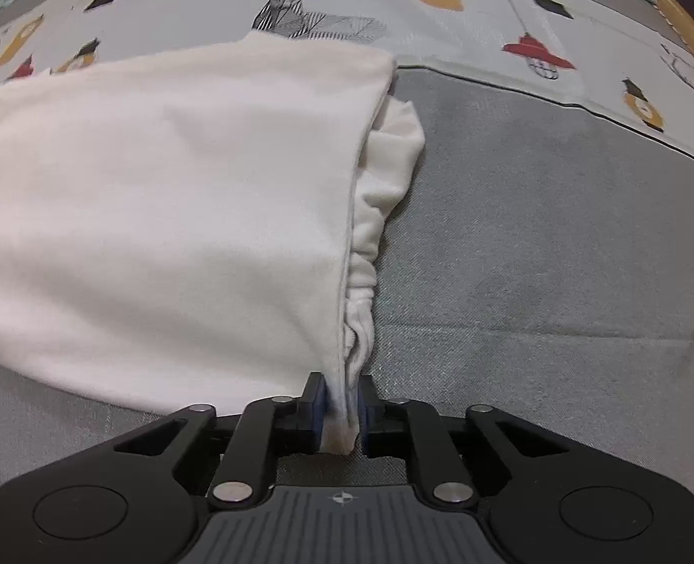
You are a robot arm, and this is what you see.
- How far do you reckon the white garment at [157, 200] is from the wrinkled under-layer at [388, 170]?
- 123 millimeters.
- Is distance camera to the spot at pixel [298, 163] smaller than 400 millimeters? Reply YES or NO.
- YES.
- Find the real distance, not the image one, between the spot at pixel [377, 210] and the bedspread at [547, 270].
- 115 millimeters.
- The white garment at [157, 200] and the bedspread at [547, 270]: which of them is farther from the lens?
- The bedspread.
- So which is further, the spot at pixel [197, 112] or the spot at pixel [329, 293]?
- The spot at pixel [197, 112].
